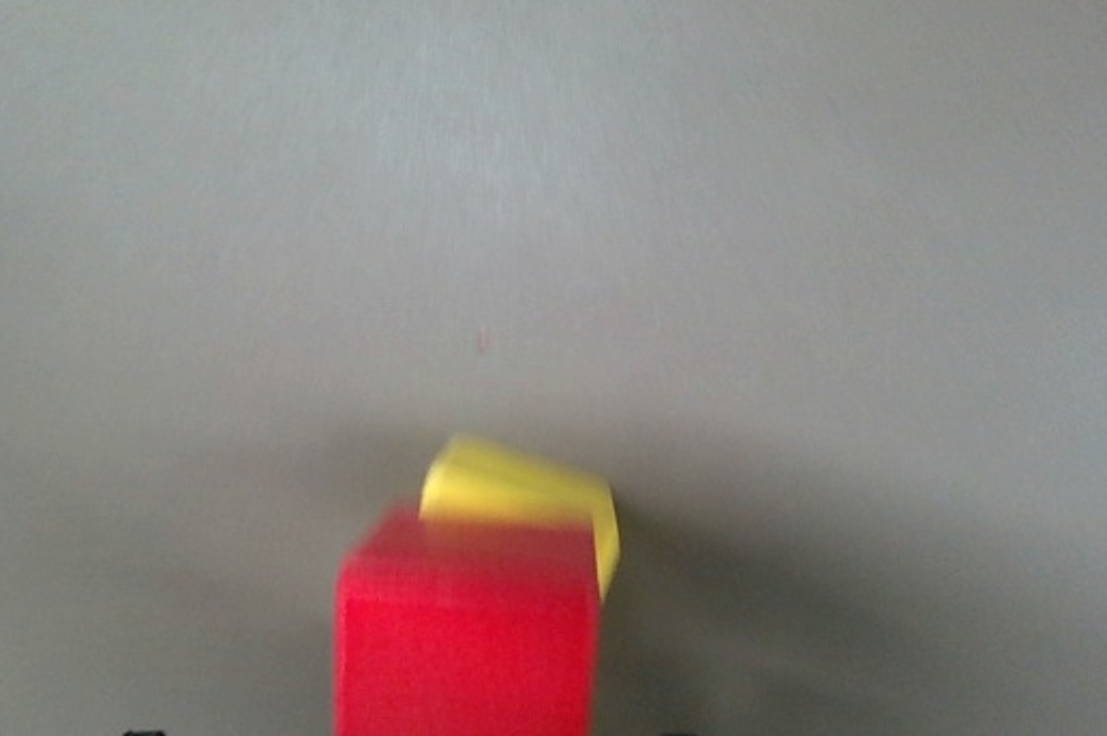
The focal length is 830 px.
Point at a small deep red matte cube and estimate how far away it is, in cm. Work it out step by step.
Location: (467, 617)
Edges: (336, 654), (592, 676)
Apparent size = sqrt((592 - 336)^2 + (676 - 654)^2) = 257 px
Real size ≈ 5.0 cm
Distance = focal length * real size / apparent size = 830 * 5.0 / 257 = 16.1 cm
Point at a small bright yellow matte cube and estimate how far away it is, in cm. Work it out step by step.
Location: (482, 478)
Edges: (434, 464), (617, 543)
Apparent size = sqrt((617 - 434)^2 + (543 - 464)^2) = 199 px
Real size ≈ 5.2 cm
Distance = focal length * real size / apparent size = 830 * 5.2 / 199 = 21.7 cm
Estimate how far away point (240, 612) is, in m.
0.269
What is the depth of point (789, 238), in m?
0.231
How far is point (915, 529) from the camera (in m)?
0.241
